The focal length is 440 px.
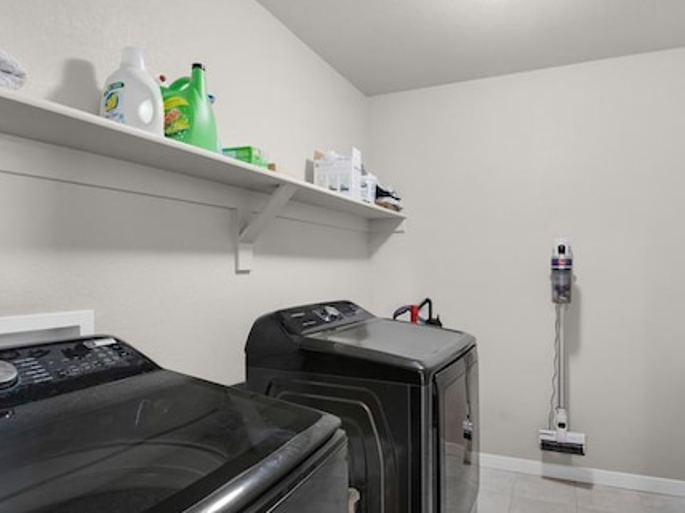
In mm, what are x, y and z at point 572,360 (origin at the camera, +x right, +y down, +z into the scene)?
(1412, 639, 2522)

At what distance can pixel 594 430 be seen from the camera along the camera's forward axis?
2455 mm

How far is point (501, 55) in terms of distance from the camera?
2493mm

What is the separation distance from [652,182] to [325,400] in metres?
2.25

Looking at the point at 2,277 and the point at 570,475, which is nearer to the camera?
the point at 2,277

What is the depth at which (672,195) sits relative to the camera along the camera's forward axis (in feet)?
7.59

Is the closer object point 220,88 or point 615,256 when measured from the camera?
point 220,88

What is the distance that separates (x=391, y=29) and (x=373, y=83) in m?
0.72

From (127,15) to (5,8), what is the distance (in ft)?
1.18

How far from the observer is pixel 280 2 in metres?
2.10

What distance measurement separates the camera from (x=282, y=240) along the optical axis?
215 cm

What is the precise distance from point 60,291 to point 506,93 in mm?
2610

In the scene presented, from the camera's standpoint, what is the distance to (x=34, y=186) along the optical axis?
1.25 metres

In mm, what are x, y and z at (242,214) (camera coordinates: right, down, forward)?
(-408, -172, 1904)

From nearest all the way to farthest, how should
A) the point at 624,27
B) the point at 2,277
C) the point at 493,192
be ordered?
the point at 2,277, the point at 624,27, the point at 493,192

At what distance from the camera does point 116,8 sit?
148cm

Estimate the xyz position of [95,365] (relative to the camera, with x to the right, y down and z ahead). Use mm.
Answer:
(-572, 258, 1094)

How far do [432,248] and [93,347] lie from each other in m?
2.21

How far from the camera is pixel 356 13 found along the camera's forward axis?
2.16m

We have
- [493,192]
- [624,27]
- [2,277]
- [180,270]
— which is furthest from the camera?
[493,192]

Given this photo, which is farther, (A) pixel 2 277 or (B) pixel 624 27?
(B) pixel 624 27

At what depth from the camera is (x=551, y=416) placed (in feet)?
8.40

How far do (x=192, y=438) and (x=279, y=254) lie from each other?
1.38 m
